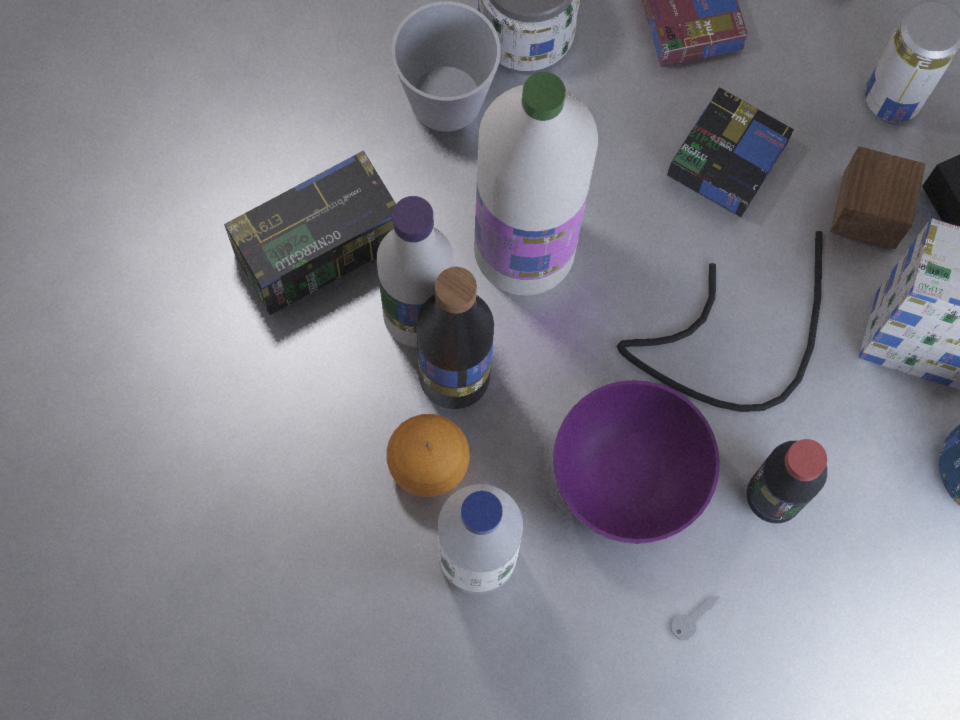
Looking through the camera, the can at pixel <913, 61> is about 4.6 ft away.
The key at pixel <691, 620> sits 4.6 ft from the camera.
From where the picture was taken, pixel <631, 667> is about 4.6 ft away.
The camera's distance to the box at pixel <313, 232> comes out to 4.6 ft.
The camera's distance to pixel <887, 79> comes out to 4.8 ft.
Pixel <193, 421> has a depth from the camera of 4.7 ft.
By my estimate, pixel <342, 232> is 4.6 ft from the camera.
